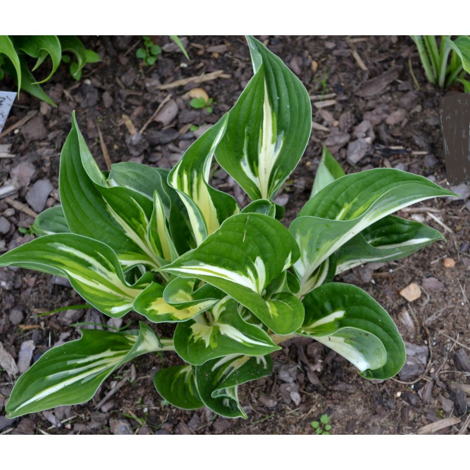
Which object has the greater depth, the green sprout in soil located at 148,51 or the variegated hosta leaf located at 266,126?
The green sprout in soil.
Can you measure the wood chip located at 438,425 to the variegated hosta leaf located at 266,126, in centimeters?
35.6 cm.
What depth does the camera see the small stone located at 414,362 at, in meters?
0.843 m.
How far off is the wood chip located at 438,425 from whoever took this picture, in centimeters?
82.2 cm.
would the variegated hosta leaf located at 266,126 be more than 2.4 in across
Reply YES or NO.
YES.
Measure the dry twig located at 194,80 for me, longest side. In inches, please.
3.7 in.
